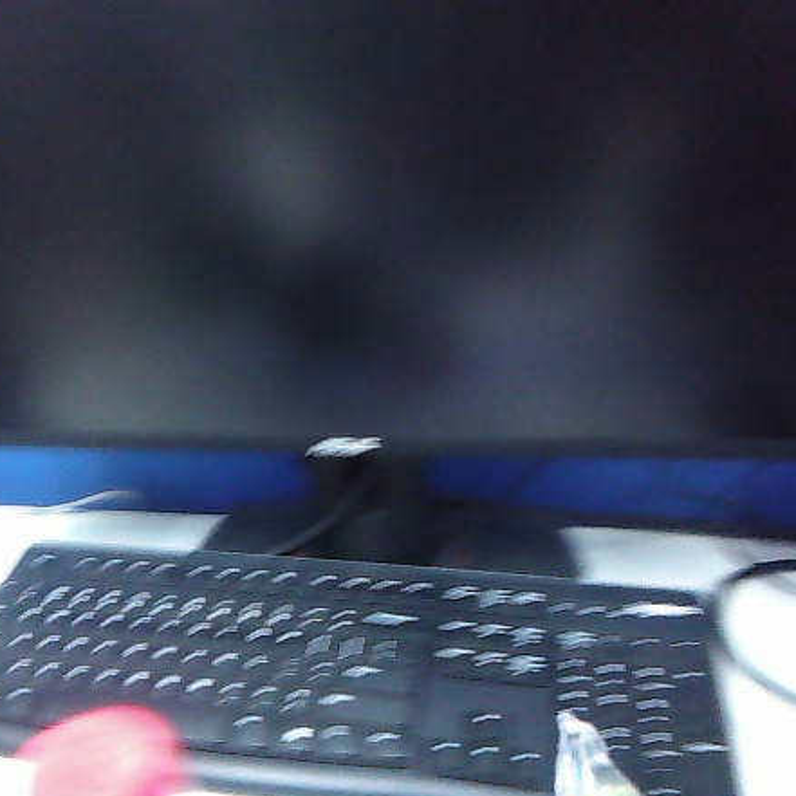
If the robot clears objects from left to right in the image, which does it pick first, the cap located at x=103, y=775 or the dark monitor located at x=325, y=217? the cap
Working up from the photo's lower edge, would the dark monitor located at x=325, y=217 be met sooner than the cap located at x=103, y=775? no
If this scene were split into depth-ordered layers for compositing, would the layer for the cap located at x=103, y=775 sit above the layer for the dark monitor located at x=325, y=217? yes
